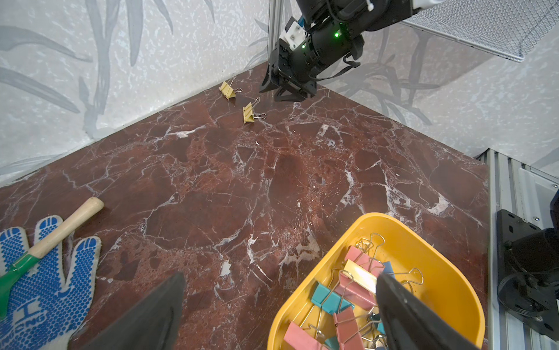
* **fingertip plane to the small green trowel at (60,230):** 14.8 centimetres
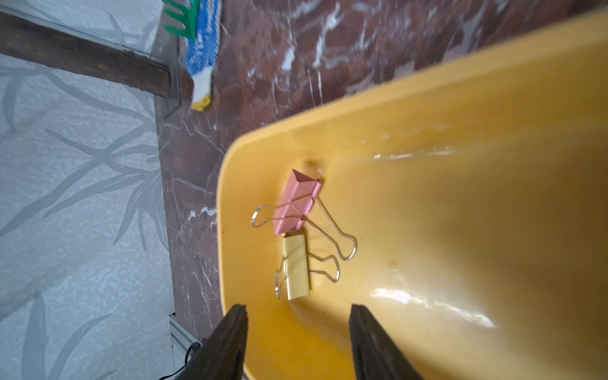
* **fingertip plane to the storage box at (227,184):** 9.5 centimetres
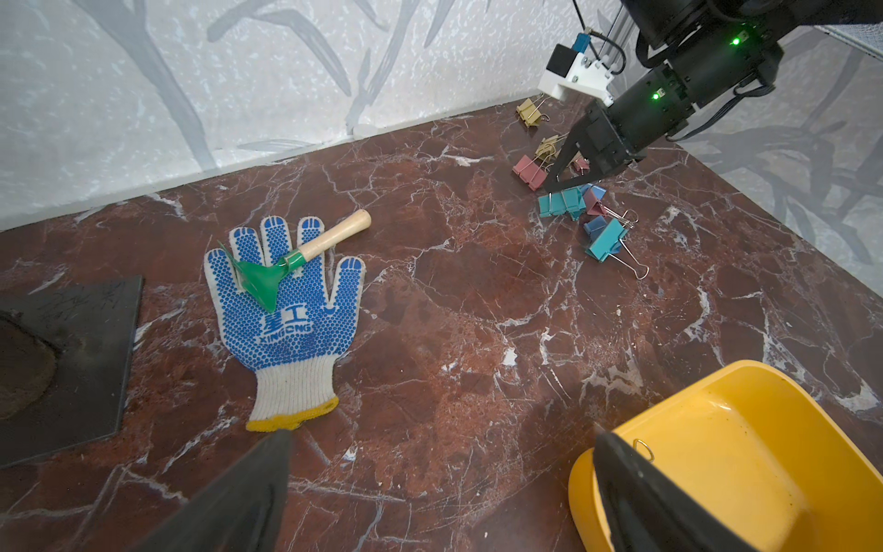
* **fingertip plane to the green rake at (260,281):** 21.7 centimetres
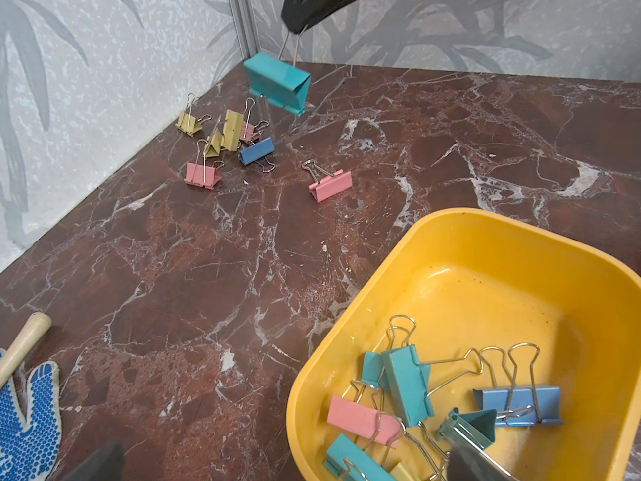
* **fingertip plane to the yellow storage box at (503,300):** 19.5 centimetres
